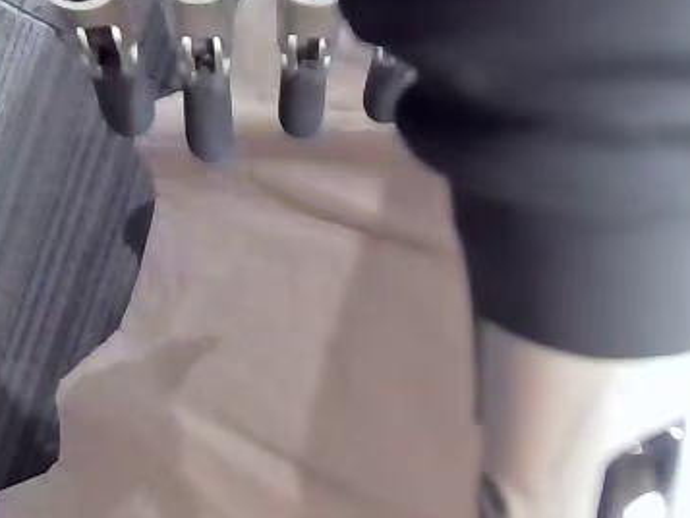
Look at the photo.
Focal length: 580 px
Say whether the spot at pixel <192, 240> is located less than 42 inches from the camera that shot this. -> Yep
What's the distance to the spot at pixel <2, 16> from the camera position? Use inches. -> The spot at pixel <2, 16> sits about 21.0 inches away.
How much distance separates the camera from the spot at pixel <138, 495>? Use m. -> Its depth is about 0.399 metres.
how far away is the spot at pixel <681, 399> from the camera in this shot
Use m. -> It's about 0.070 metres away.
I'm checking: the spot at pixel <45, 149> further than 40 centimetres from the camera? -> Yep
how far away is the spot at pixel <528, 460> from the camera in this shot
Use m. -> The depth is 0.076 metres.
